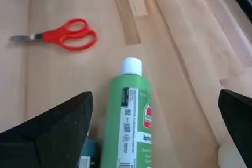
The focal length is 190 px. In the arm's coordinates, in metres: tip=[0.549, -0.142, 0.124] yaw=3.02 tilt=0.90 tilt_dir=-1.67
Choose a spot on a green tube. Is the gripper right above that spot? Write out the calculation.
Green tube: pixel (128, 123)
Going straight down, the gripper lands at: (155, 143)
Gap right in the picture ≈ -0.027 m
Gap up in the picture ≈ 0.010 m
Picture right, in the arm's axes = (cos(yaw), sin(yaw)) = (cos(3.02), sin(3.02)) = (-0.993, 0.121)
Picture up, in the arm's axes = (-sin(yaw), cos(yaw)) = (-0.121, -0.993)
Move = gap right × picture right + gap up × picture up = -0.027 × (-0.993, 0.121) + 0.010 × (-0.121, -0.993) = (0.026, -0.013) m
Goal = tip + move = (0.549, -0.142) + (0.026, -0.013) = (0.575, -0.155) m
Distance to move = √(0.026² + (-0.013)²) = 0.029 m
Lined up (within 0.02 m)? 0.029 ≥ 0.02, so no
